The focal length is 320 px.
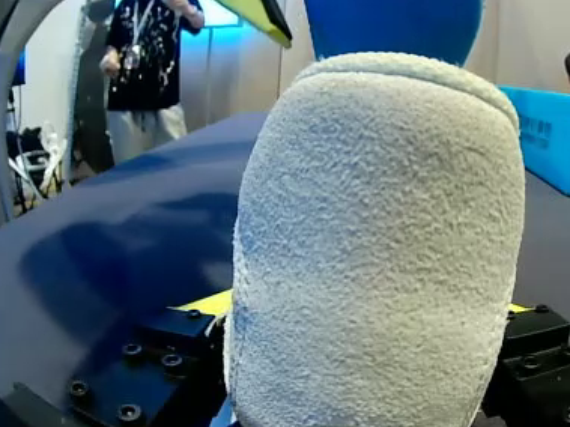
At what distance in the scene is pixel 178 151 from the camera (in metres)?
0.487

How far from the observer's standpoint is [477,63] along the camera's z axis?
1.385m

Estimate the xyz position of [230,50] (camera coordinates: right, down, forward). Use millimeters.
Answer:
(-390, -1020, 1824)

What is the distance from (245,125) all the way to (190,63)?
146.7 centimetres

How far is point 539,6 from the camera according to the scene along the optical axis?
1082mm

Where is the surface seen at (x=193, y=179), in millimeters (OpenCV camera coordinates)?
(-110, -37, 364)

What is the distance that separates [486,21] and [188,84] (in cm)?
190.2

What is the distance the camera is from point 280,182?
0.200ft

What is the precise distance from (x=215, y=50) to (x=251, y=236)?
6.843 feet

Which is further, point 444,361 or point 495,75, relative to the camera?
point 495,75

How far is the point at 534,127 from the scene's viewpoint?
15.20 inches

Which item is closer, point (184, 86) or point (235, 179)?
point (235, 179)

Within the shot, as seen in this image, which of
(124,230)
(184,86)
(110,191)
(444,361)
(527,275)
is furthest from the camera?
(184,86)

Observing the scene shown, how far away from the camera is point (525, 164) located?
0.422 meters

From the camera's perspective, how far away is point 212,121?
2016mm

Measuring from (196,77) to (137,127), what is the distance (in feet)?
2.064

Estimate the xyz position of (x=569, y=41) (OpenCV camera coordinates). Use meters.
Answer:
(1.599, -0.974, 1.057)

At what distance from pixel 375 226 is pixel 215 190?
0.300 m

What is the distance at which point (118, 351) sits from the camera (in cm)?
13.6

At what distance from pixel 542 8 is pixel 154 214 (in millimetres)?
2112

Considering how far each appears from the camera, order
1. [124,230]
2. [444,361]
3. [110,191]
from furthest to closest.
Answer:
[110,191], [124,230], [444,361]

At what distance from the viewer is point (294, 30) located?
1.730m

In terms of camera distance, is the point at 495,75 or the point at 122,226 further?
the point at 495,75
